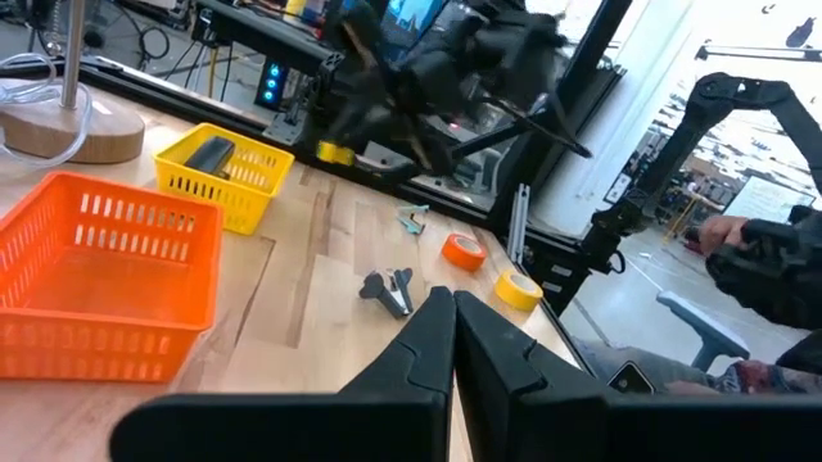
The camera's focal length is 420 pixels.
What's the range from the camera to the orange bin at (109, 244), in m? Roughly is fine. Depth: 0.32 metres.
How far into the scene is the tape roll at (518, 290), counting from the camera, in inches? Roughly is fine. About 22 inches.
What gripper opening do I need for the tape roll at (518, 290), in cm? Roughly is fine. Somewhere near 6 centimetres.
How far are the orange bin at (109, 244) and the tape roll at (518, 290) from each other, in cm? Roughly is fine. I'd say 45 centimetres.
